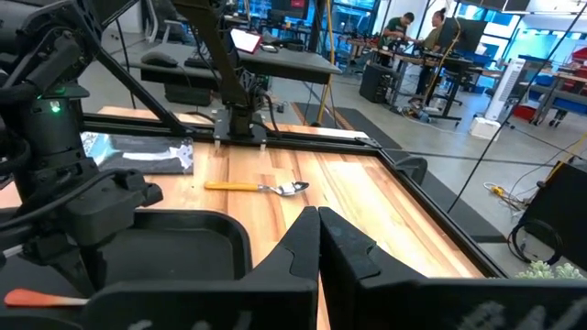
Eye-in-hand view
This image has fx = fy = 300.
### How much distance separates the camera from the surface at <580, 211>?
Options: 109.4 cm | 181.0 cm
181.0 cm

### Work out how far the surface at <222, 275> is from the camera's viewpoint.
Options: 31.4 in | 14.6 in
14.6 in

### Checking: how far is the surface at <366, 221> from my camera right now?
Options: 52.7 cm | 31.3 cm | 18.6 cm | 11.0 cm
52.7 cm

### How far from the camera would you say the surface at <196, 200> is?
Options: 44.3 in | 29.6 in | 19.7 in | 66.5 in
19.7 in

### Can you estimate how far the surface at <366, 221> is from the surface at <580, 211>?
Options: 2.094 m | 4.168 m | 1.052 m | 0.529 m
2.094 m

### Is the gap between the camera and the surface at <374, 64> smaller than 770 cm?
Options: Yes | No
Yes

